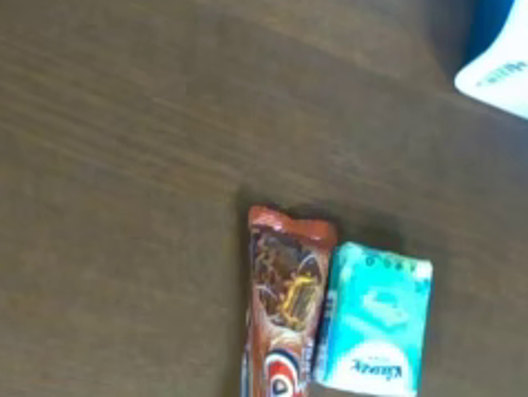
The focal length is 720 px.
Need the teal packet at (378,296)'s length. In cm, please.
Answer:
About 7.3 cm
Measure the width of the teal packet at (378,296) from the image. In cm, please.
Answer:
About 5.1 cm
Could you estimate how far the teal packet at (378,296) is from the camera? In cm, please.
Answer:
About 37.8 cm
